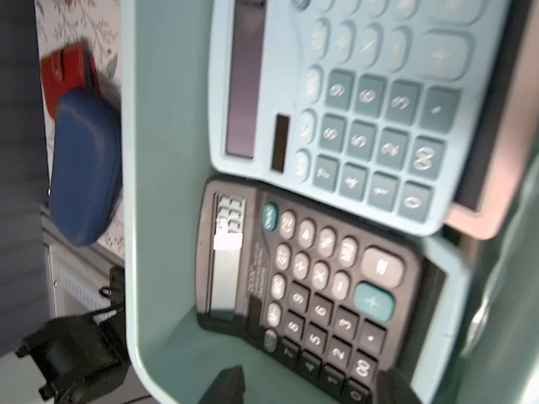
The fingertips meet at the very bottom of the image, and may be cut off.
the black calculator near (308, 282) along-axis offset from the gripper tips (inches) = 4
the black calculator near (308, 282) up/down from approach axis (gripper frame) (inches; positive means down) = 2
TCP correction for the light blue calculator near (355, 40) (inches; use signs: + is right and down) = 1, -3
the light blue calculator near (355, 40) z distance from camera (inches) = 7
